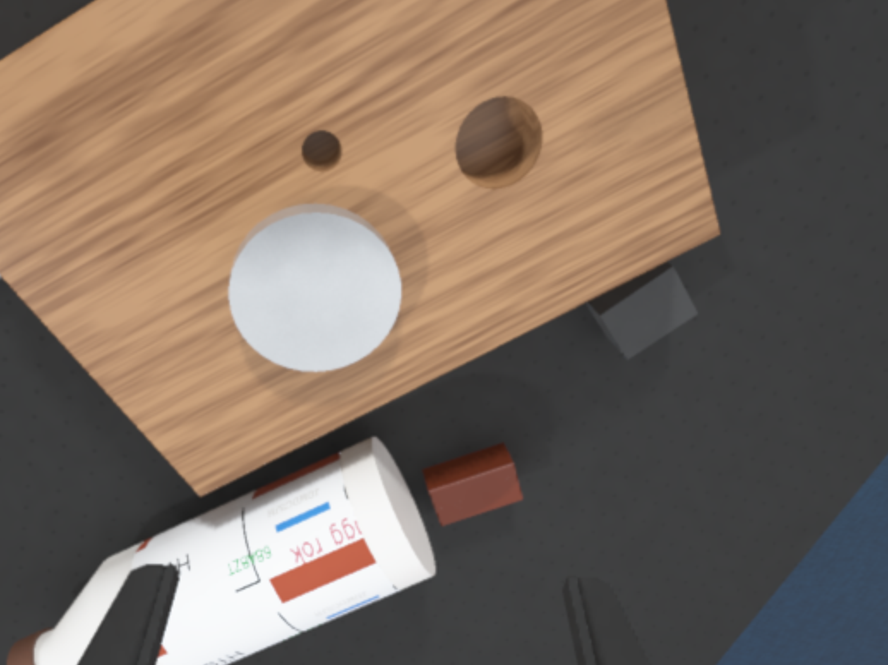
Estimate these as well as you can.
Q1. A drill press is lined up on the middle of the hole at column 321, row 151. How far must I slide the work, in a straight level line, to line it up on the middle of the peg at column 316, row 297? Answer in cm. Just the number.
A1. 4.3

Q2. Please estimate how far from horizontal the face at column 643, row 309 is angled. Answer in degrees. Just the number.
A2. 0

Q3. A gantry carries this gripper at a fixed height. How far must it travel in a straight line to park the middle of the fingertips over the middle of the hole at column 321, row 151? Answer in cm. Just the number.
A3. 6.0

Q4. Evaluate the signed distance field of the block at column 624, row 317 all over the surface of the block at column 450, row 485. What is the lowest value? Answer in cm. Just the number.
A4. 6.9

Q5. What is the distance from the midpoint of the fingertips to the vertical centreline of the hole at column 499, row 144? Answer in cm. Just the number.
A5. 8.1

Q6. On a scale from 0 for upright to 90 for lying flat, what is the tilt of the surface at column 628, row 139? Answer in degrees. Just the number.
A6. 90

